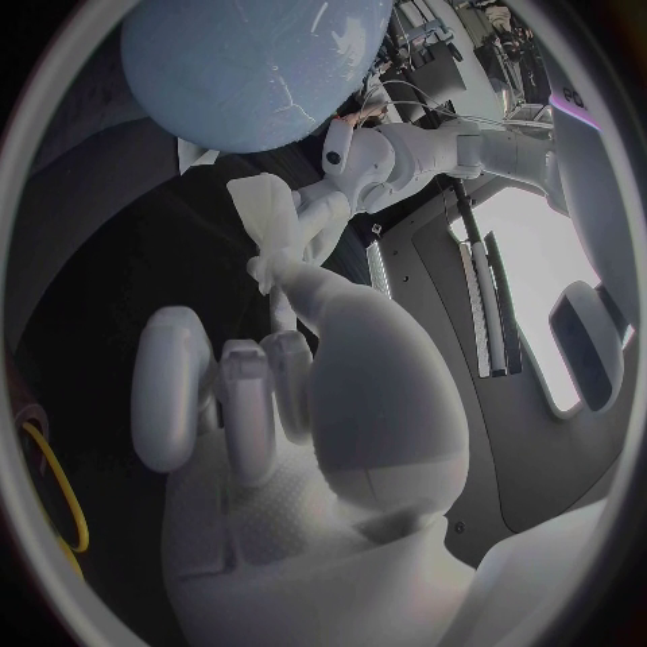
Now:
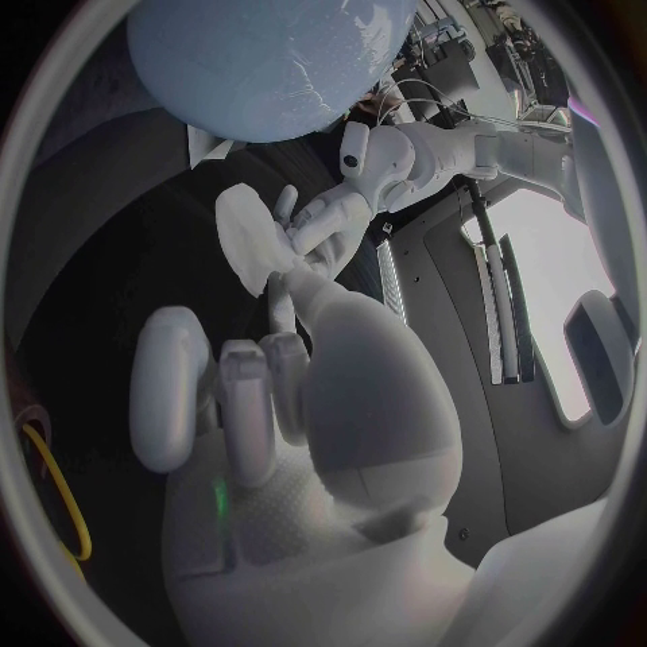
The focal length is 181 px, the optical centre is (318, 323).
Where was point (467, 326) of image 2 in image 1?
[455, 323]
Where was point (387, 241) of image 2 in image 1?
[376, 242]
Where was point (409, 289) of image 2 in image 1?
[398, 288]
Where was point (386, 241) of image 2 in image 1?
[375, 242]
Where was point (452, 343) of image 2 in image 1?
[441, 339]
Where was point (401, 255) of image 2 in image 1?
[390, 255]
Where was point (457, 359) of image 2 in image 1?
[446, 355]
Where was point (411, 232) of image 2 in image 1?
[400, 232]
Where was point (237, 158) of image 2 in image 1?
[226, 162]
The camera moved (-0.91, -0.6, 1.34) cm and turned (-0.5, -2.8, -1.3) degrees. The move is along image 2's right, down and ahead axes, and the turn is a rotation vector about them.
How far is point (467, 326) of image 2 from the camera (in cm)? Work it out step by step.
Match in image 1: (455, 323)
Lens distortion: too large to triangulate
Depth by eye: about 120.8 cm
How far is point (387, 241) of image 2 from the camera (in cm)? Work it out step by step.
Match in image 1: (376, 242)
Lens distortion: too large to triangulate
Depth by eye: about 267.6 cm
